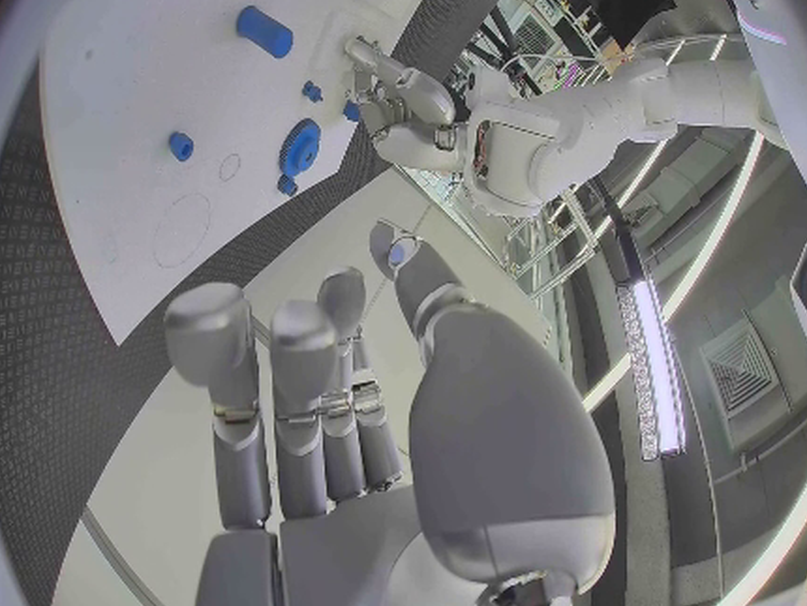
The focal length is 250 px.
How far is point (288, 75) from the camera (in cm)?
16.8
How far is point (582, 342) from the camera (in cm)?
247.4
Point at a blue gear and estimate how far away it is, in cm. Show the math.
Location: (301, 147)
Edges: (289, 175), (311, 121)
Apparent span = √((311 - 289)² + (175 - 121)²) = 58 px
True span ≈ 5.7 cm
Distance = focal length × true span / apparent span = 250 × 5.7 / 58 = 24.6 cm
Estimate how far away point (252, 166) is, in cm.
21.1
